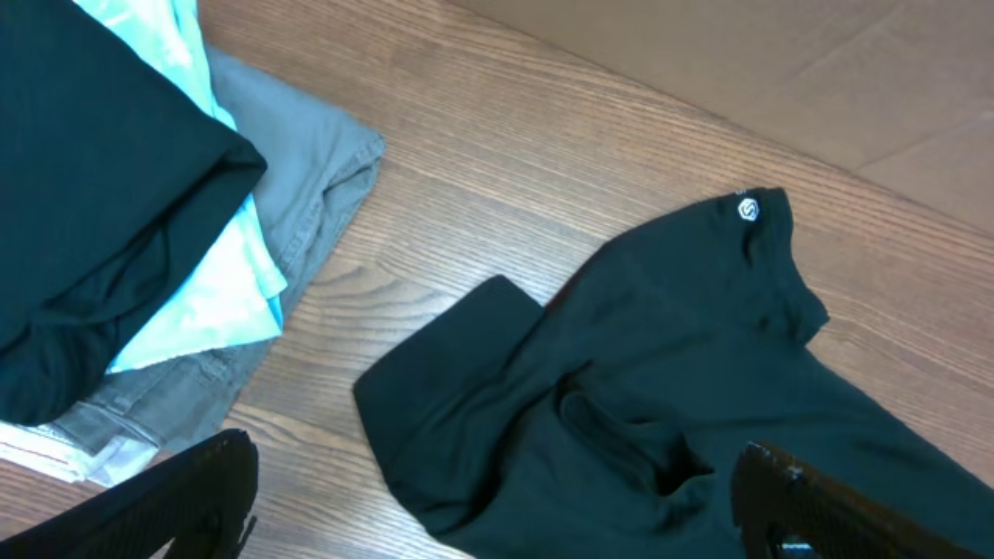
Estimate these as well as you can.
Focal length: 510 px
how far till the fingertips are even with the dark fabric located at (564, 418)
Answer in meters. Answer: 0.231 m
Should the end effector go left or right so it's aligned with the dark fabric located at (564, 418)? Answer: Right
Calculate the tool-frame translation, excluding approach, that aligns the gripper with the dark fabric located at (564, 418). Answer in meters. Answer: Right: 0.050 m / down: 0.194 m
